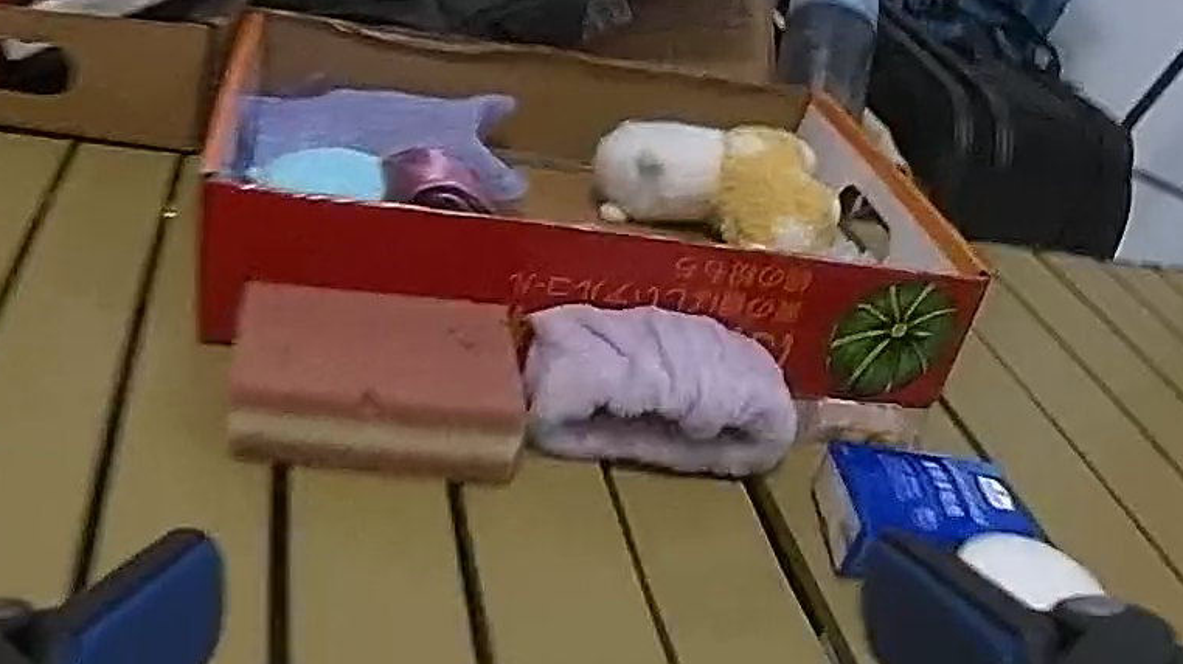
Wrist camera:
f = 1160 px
### The yellow plush would fall on which page of a book spread, left or right, if the image is printed mirrored?
Left.

### To keep a napkin apart from the yellow plush, which side of the photo, right or left, should it be placed on?
Left.

